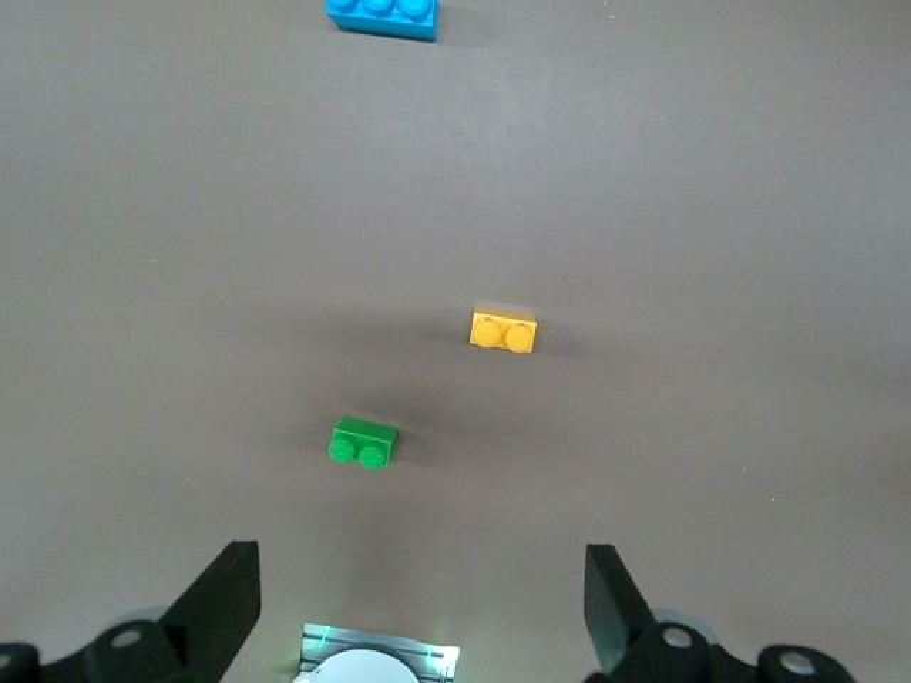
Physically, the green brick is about 6.3 cm in length.
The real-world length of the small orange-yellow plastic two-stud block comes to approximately 6.3 cm.
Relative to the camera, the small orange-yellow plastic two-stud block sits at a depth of 54.3 cm.
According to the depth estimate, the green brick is 58.5 cm from the camera.
